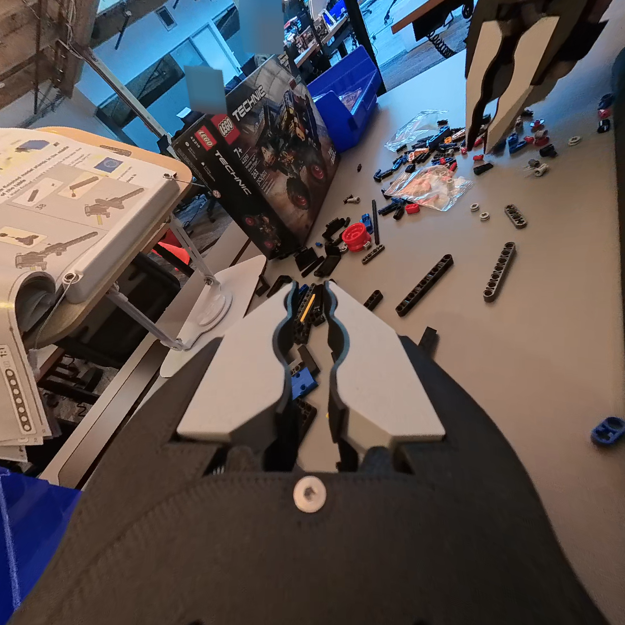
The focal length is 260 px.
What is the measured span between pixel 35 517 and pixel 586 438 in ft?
1.354

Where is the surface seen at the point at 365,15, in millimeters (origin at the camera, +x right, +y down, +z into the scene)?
(858, -4782, 4226)

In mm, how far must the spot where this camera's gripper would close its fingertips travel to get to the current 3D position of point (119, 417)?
451

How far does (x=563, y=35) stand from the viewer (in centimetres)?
20.3

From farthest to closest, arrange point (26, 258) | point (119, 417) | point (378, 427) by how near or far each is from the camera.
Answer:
point (119, 417), point (26, 258), point (378, 427)

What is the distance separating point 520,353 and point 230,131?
0.356 metres

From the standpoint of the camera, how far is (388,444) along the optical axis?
0.204 feet

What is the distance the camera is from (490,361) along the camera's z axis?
0.580 ft

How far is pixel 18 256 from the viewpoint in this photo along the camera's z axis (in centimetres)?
25.5

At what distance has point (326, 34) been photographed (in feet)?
8.260

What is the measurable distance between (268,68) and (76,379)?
3282mm

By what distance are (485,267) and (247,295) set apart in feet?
1.023

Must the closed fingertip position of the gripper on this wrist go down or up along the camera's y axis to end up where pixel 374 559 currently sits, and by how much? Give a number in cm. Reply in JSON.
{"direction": "down", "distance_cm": 5.5}

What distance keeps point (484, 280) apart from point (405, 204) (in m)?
0.158

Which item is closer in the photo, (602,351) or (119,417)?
(602,351)

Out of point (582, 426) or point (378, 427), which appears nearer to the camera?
point (378, 427)

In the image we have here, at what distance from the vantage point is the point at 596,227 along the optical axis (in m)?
0.188

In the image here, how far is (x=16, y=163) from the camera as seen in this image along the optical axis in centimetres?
33.6

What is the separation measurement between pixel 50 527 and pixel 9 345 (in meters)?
0.164

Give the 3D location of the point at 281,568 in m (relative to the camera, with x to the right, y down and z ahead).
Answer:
(-0.005, 0.040, 0.041)

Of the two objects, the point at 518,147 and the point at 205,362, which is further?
the point at 518,147

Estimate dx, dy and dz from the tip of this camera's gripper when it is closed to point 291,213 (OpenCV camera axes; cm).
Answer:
(-3.1, -12.8, 23.0)

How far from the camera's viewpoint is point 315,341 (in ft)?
0.915

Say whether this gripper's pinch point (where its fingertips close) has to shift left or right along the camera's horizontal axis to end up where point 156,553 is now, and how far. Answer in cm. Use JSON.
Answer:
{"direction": "left", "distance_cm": 2.5}

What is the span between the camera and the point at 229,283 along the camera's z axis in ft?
1.541

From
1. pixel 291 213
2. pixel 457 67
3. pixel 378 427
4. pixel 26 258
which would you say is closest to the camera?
pixel 378 427

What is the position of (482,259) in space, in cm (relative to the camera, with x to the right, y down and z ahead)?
(14.5, -4.5, 22.4)
